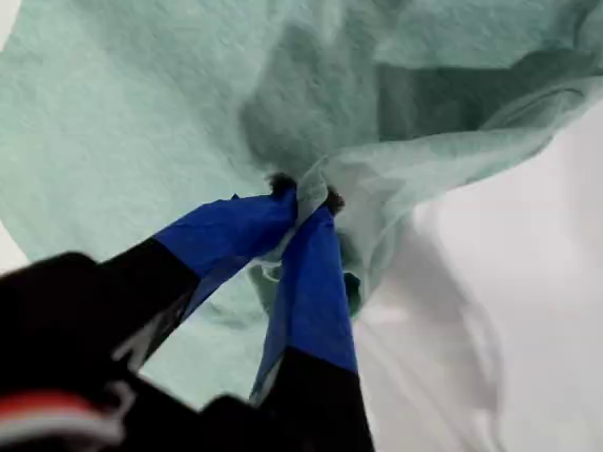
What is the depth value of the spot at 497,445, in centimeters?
28 cm
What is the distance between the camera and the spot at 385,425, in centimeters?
31 cm
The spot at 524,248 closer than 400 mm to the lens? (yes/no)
yes
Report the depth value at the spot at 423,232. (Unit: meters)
0.25 m
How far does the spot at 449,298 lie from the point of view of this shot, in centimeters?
26 cm
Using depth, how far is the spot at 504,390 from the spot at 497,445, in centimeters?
4 cm
